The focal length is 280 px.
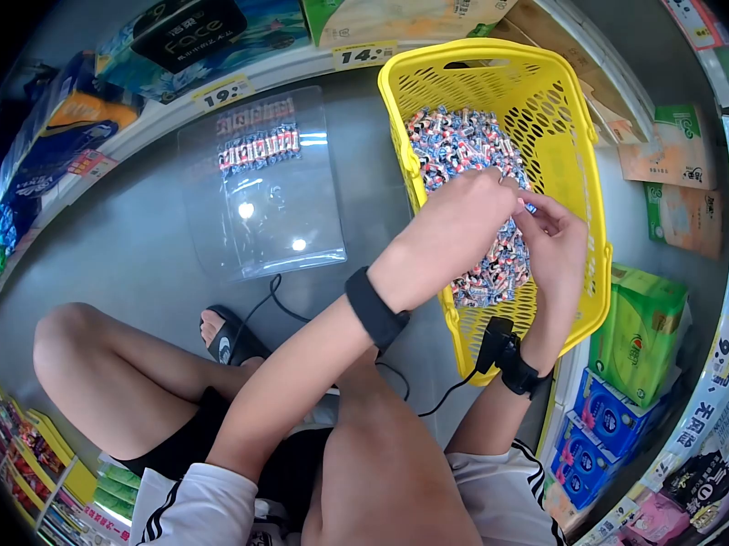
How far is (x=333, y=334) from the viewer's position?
0.218m

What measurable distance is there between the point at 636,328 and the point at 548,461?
60.3 cm

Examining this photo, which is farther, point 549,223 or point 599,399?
point 599,399

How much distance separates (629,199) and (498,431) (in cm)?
58.3

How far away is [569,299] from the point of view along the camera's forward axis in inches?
8.41

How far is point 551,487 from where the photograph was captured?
0.586 metres

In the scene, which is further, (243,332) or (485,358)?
(243,332)

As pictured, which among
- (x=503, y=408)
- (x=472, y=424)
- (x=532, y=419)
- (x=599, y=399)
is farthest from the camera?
(x=532, y=419)

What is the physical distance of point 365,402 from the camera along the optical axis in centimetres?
30.1

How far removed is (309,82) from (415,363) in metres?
0.652

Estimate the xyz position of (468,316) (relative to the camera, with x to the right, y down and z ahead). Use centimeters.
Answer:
(20.0, 8.4, 51.0)

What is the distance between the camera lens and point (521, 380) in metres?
0.246

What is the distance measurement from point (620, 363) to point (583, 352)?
0.383 feet

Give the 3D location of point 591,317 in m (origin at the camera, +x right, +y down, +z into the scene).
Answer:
(0.387, 0.074, 0.359)

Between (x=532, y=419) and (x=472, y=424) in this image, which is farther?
(x=532, y=419)

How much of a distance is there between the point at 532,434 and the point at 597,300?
69.2 cm

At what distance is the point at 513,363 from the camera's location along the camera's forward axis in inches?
10.25

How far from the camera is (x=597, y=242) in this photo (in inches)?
13.06

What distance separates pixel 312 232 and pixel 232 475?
45.1cm

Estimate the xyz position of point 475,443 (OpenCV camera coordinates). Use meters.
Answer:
(0.138, 0.216, 0.286)

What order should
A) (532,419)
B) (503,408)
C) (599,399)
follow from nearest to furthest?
1. (503,408)
2. (599,399)
3. (532,419)

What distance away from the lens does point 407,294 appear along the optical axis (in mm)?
213

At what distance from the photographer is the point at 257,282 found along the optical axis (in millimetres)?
552
